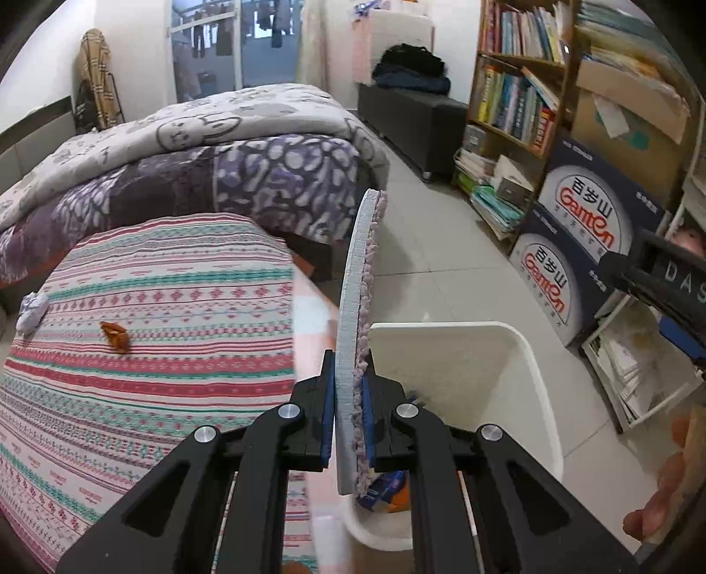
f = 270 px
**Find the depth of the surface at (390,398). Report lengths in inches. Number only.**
3.4

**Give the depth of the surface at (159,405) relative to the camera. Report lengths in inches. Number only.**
8.0

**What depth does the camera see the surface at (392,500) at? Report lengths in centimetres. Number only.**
31.3

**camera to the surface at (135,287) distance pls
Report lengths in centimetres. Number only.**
29.3

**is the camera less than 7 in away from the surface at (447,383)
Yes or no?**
No

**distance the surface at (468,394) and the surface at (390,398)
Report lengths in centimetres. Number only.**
34.3

